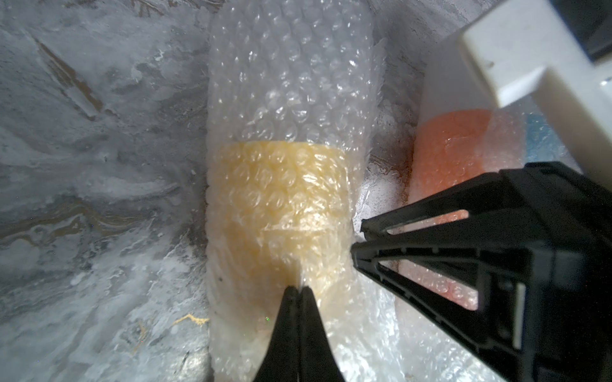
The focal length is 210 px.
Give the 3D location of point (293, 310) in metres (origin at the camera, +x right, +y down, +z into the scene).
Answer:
(-0.003, 0.044, 0.079)

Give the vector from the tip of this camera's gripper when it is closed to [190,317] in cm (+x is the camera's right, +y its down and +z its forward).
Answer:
(-7.8, 3.7, 5.3)

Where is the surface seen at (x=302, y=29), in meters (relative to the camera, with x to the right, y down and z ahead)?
(0.000, -0.080, 0.119)

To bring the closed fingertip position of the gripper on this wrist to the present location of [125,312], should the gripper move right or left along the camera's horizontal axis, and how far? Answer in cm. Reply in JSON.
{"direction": "left", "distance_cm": 11.1}

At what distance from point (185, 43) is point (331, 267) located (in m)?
0.18

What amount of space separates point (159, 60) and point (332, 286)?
0.602 feet

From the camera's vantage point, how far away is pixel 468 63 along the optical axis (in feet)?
0.26

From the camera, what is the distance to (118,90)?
0.14m

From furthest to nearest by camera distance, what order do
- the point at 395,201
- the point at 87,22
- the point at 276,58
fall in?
the point at 395,201
the point at 87,22
the point at 276,58

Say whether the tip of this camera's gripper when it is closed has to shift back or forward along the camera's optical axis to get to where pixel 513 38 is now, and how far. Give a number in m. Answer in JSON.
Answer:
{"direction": "back", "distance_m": 0.024}

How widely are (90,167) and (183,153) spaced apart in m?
0.05

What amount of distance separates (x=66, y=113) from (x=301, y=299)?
6.76 inches

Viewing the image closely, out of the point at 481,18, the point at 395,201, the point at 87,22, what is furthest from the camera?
the point at 395,201

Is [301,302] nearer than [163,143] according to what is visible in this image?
Yes

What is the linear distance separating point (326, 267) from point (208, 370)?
0.390ft

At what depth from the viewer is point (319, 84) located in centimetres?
11.3

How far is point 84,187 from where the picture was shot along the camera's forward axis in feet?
0.43

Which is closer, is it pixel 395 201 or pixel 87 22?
pixel 87 22

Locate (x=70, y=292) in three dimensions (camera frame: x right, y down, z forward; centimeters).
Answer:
(-13.5, 6.0, 12.5)

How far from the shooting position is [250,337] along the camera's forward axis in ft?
0.36

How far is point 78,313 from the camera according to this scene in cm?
12.5

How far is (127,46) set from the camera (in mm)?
146

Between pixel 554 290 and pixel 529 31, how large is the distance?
0.08 meters

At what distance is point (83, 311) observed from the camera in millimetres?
126

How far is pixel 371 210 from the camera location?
225mm

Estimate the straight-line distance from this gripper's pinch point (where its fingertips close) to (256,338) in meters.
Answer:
0.04

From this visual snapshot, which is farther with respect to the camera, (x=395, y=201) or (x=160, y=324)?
(x=395, y=201)
